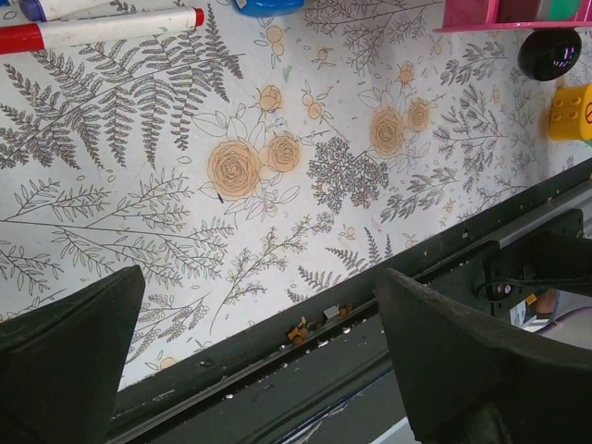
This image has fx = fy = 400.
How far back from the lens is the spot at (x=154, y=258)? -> 9.7 inches
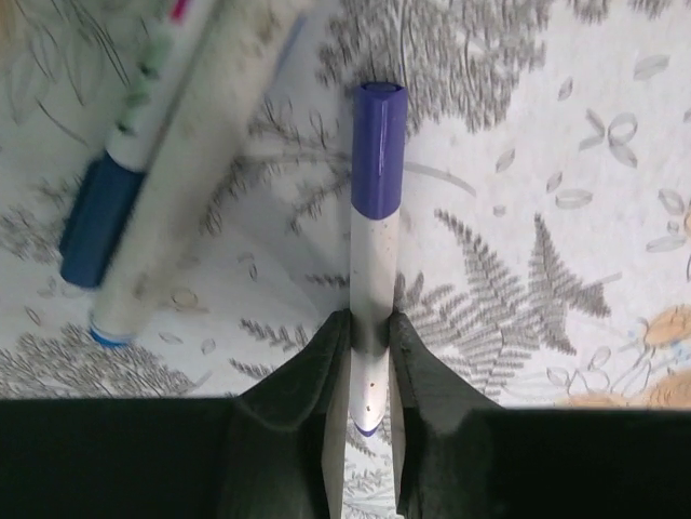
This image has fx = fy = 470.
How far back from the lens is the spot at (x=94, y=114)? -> 4.5 inches
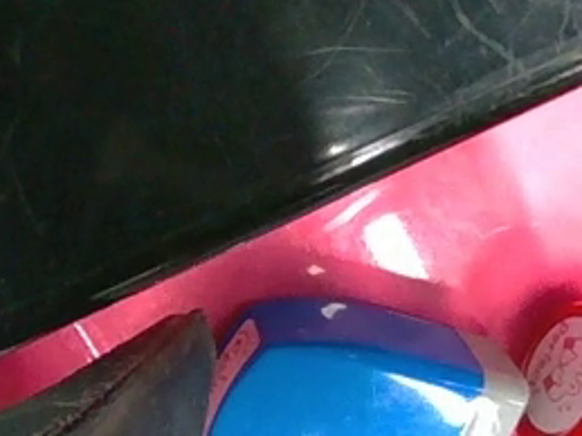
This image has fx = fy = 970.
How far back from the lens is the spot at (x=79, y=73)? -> 4.3 inches
